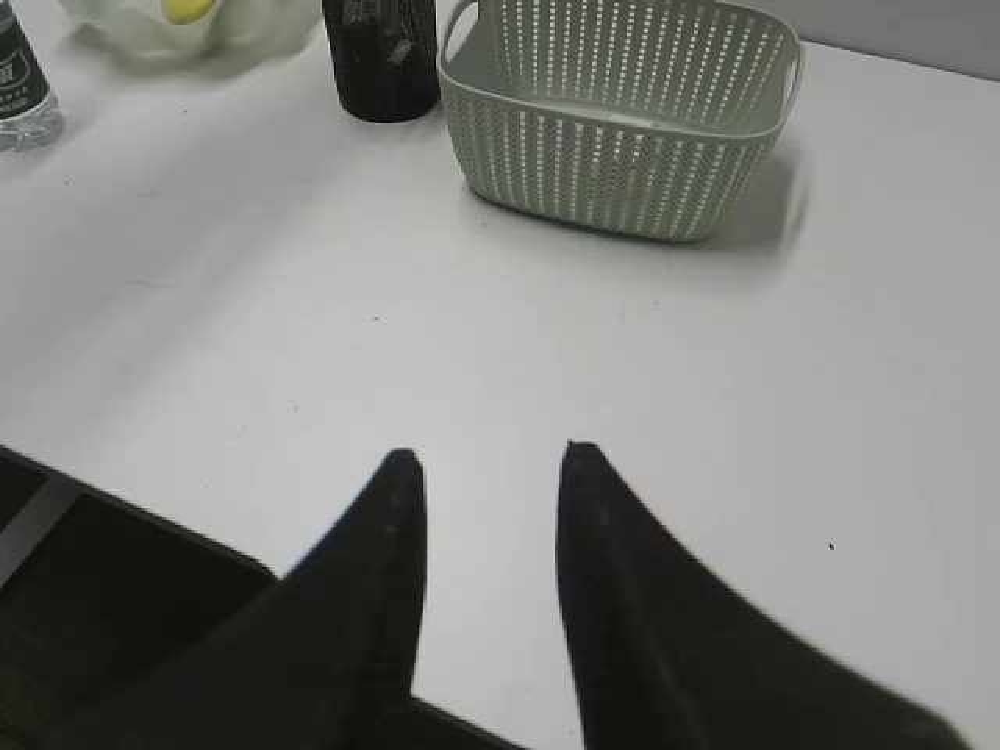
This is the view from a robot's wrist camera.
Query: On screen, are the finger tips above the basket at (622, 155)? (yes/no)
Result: No.
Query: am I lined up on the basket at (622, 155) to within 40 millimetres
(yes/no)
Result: No.
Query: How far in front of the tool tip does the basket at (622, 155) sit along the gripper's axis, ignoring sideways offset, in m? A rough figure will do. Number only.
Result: 0.33
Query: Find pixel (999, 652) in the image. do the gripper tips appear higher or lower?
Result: Higher.
